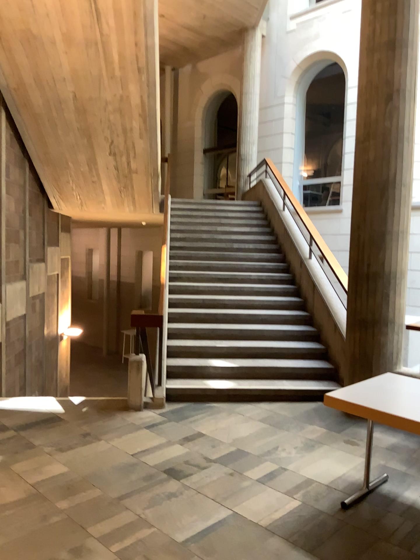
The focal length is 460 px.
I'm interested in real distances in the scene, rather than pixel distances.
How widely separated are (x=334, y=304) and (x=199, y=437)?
189cm

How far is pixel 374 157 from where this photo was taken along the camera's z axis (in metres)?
4.35

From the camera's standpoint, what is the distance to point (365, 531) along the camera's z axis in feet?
8.72

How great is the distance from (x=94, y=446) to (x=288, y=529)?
5.57 ft

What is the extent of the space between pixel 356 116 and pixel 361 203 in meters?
0.87

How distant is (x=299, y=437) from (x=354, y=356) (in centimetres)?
109

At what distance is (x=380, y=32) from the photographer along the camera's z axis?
4285mm

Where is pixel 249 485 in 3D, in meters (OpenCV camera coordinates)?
(0.27, 1.42, 3.12)

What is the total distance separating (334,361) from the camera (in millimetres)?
4840

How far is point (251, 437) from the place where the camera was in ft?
12.9

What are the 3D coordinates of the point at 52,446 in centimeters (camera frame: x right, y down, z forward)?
(-123, 136, 365)

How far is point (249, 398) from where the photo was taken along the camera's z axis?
16.1 ft

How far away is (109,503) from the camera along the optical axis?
286cm

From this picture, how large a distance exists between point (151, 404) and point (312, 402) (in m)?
1.67

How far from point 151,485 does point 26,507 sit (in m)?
0.77

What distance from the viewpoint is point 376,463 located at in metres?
3.47

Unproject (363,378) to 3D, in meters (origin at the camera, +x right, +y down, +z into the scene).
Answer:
(1.52, 1.03, 4.59)

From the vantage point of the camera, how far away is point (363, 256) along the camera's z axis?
4.46 m
